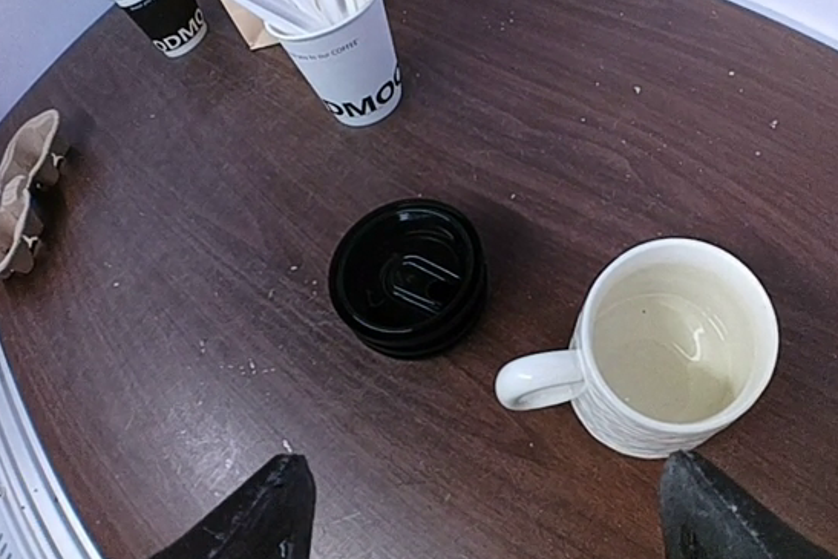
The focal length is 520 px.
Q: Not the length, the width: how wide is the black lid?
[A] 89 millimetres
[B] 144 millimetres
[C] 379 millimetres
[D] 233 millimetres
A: A
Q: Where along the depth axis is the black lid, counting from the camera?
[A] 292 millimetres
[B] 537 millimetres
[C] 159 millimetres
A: A
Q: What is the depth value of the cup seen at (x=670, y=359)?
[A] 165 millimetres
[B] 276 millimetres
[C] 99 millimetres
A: B
